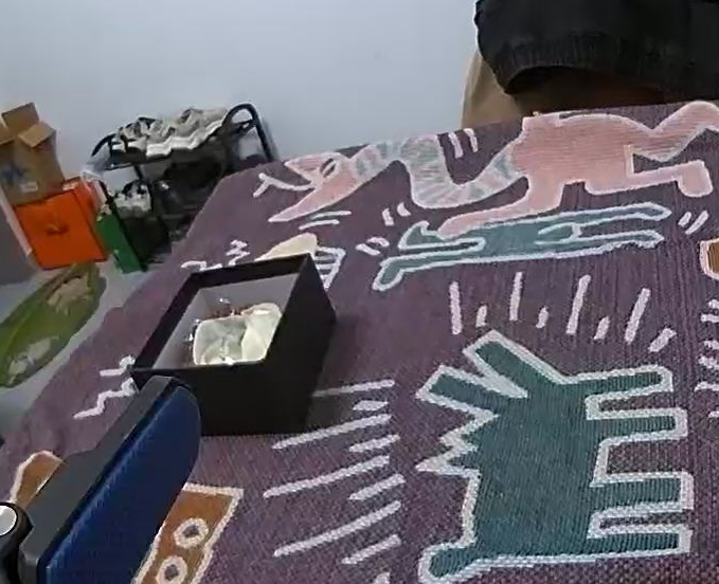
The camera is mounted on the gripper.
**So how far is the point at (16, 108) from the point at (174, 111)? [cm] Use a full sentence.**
A straight line from the point at (16, 108) to the point at (174, 111) would be 86.2 cm long.

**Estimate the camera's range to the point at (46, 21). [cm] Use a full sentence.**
The z-distance from the camera to the point at (46, 21) is 213.8 cm.

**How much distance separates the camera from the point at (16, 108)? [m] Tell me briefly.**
The point at (16, 108) sits 2.442 m from the camera.

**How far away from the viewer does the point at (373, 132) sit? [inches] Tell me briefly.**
The point at (373, 132) is at a depth of 80.1 in.

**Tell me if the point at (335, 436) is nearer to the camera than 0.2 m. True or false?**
false

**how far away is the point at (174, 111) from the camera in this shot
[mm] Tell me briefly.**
The depth of the point at (174, 111) is 2202 mm.

